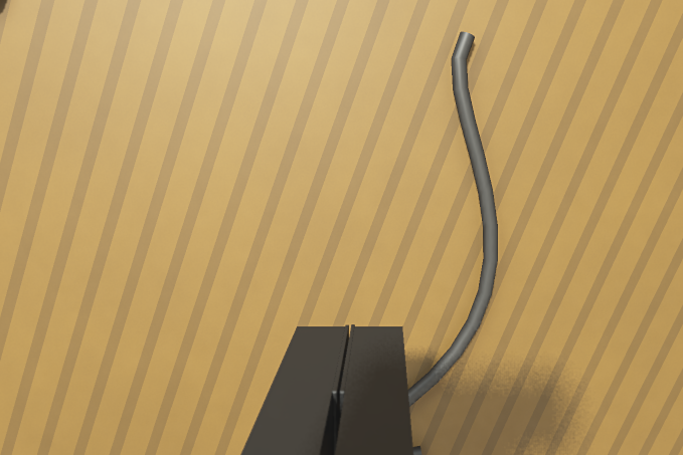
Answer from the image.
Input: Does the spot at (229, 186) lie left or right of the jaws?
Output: Left.
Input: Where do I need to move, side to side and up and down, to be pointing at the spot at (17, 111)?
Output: Left 13.9 cm, up 7.2 cm.
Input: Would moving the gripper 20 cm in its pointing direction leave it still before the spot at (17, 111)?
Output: No.
